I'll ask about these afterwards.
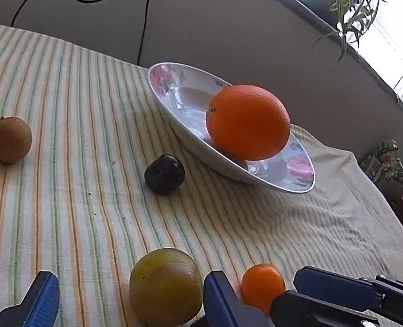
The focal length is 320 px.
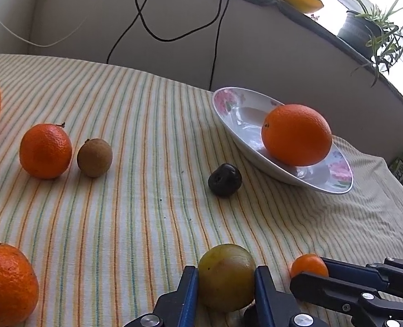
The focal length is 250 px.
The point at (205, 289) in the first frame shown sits 0.114 m from the camera.
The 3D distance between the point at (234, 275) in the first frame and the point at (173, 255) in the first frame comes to 0.065 m.
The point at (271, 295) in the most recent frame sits 0.085 m from the camera.
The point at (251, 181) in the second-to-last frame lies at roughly 0.229 m from the camera.
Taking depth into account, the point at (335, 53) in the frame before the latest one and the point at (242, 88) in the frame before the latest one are 0.521 m apart.
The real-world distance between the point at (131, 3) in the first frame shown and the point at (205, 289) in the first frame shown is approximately 0.490 m.
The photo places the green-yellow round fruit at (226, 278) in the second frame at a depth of 0.105 m.
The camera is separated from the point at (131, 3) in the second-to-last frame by 0.476 m.
